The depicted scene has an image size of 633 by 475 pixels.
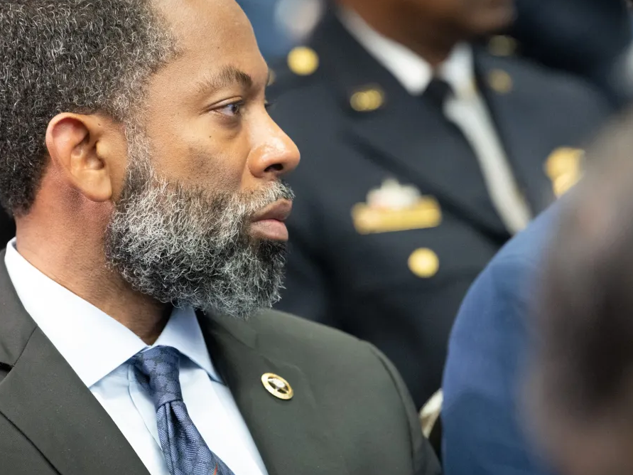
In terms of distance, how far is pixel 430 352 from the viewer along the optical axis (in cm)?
556

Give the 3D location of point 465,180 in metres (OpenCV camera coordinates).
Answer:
(0.38, -0.14, 5.96)

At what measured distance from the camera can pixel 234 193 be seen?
363 centimetres

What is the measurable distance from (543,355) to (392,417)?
212 centimetres

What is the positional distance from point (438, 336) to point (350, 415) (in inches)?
69.0

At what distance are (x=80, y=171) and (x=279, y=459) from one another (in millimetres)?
529

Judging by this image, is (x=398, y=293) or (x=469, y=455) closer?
(x=469, y=455)

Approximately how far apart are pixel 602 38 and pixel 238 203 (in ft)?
15.8

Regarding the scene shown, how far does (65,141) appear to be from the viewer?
3.58 metres

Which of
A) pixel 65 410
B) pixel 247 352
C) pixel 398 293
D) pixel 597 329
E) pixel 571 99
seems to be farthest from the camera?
pixel 571 99

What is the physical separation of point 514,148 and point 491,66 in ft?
1.75

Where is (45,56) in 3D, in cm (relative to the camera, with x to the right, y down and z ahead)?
(-41, -27, 360)

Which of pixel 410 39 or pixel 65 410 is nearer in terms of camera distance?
pixel 65 410

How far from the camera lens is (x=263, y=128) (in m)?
3.71

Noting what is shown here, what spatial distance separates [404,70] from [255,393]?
105 inches

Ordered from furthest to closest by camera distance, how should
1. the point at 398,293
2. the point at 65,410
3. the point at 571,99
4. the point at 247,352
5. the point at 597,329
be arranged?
the point at 571,99
the point at 398,293
the point at 247,352
the point at 65,410
the point at 597,329

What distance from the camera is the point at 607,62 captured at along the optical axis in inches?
326

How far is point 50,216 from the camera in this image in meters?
3.67

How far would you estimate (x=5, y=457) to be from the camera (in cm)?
313

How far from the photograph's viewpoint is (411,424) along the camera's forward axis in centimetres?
393

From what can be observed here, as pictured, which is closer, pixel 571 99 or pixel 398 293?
pixel 398 293

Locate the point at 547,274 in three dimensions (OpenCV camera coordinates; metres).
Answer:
(0.17, 0.03, 1.72)

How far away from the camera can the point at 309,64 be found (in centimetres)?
614
